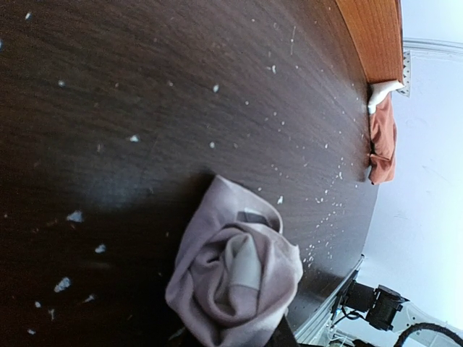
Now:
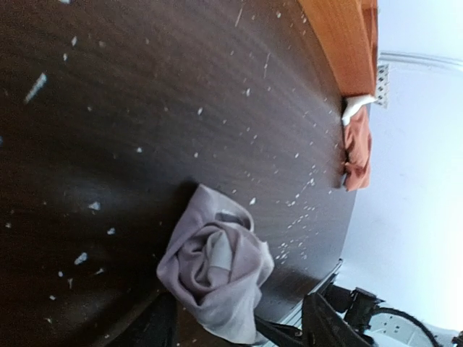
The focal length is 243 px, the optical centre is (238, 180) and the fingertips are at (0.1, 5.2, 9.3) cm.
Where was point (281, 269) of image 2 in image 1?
[307, 272]
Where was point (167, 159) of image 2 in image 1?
[173, 150]
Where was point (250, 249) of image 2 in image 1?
[284, 263]
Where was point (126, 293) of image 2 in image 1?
[127, 321]
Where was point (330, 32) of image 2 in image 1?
[357, 10]
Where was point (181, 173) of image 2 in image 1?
[192, 167]
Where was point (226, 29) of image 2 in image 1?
out of view
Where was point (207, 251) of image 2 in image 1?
[228, 261]
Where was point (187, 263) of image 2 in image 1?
[201, 277]
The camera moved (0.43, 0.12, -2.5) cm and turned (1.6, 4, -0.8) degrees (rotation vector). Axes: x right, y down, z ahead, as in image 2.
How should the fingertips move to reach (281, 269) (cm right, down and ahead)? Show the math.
Same point in image 1: (307, 272)
Lens distortion: too large to triangulate
Depth by eye ≈ 23.6 cm
Right of the camera ≈ 4.4 cm
Down from the camera ≈ 9.1 cm
Offset = (right, down, depth) - fingertips = (4.4, 9.1, 23.6) - (0.1, 5.2, 9.3) = (4.3, 3.9, 14.3) cm
Between the fingers? no
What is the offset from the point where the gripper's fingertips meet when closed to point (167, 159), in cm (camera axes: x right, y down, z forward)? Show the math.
Same point in image 1: (173, 150)
Lens distortion: too large to triangulate
Depth by eye ≈ 9.7 cm
Right of the camera = (x - centre x) * depth / focal length = (167 - 238) * 9.7 / 243 = -2.8 cm
Down from the camera = (y - centre y) * depth / focal length = (159 - 180) * 9.7 / 243 = -0.8 cm
Offset = (right, down, depth) - fingertips = (-2.8, -0.8, 9.7) - (0.1, 5.2, 9.3) = (-2.9, -6.0, 0.4) cm
Between the fingers? no
